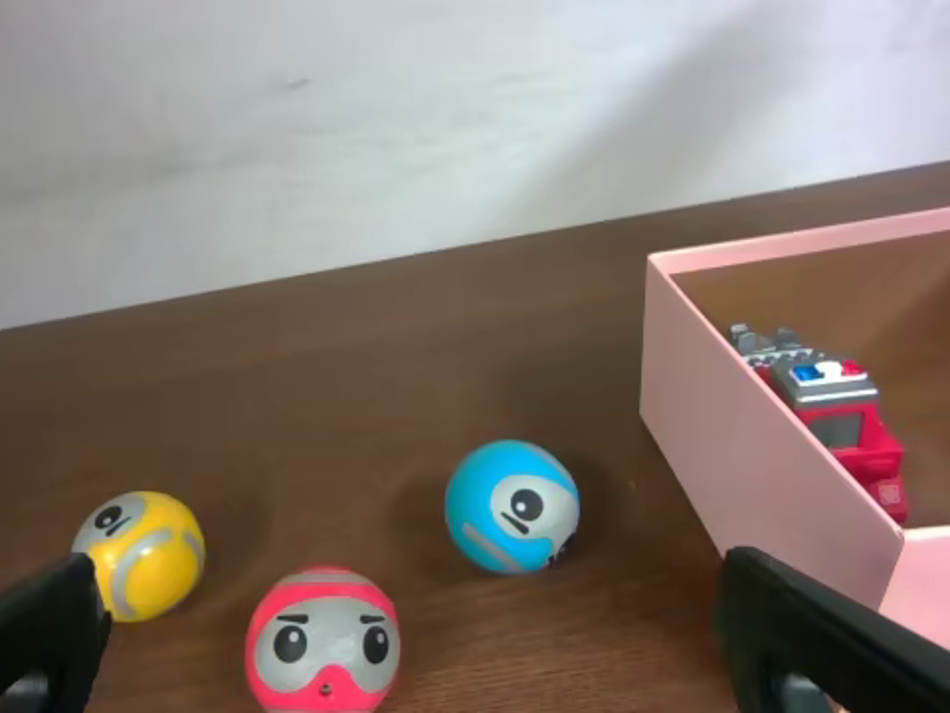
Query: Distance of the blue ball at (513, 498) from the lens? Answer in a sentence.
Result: I'd say 10.4 inches.
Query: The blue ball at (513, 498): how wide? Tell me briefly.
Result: 2.2 inches or so.
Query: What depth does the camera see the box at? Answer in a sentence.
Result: I'd estimate 13.1 inches.
